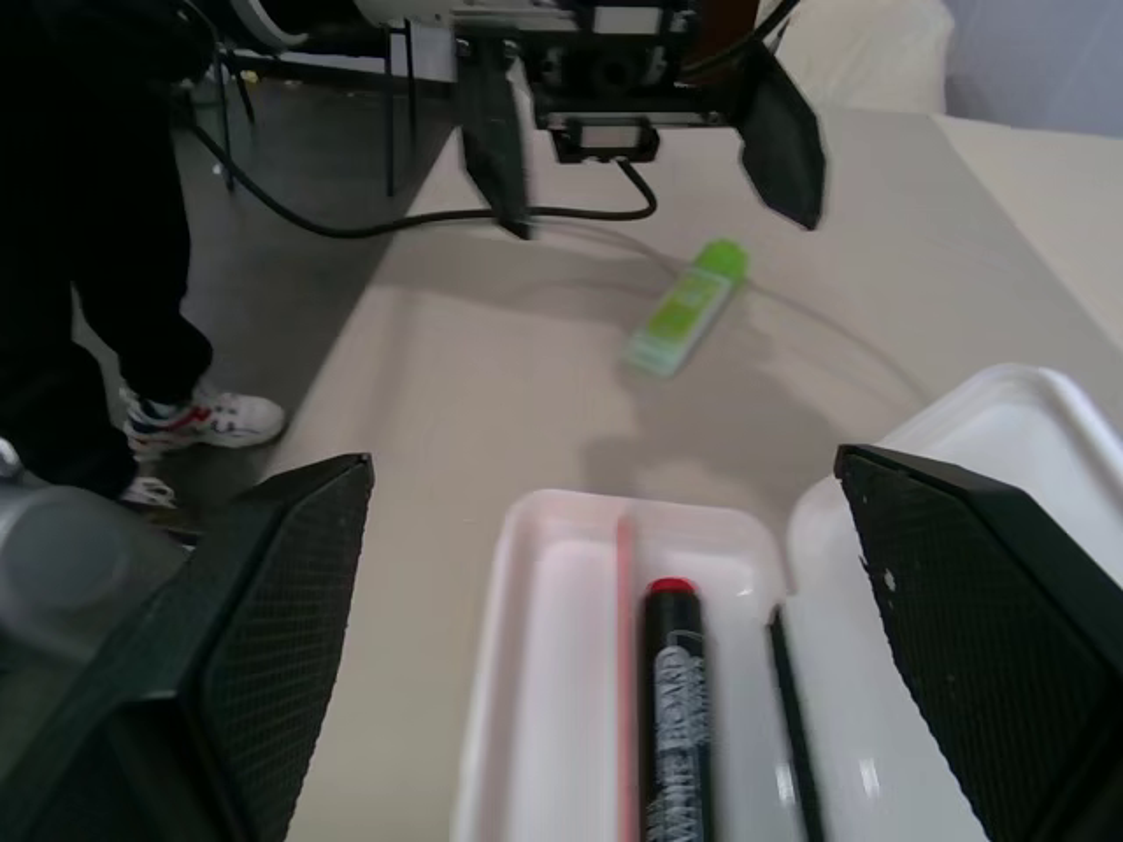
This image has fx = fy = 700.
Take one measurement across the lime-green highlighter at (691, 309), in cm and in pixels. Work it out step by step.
Real size ≈ 2.7 cm
Endpoints: (670, 292), (711, 325)
Size in pixels = √((711 - 670)² + (325 - 292)²) = 53 px
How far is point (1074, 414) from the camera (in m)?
0.157
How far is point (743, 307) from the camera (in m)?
0.350
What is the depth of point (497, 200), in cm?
18.4
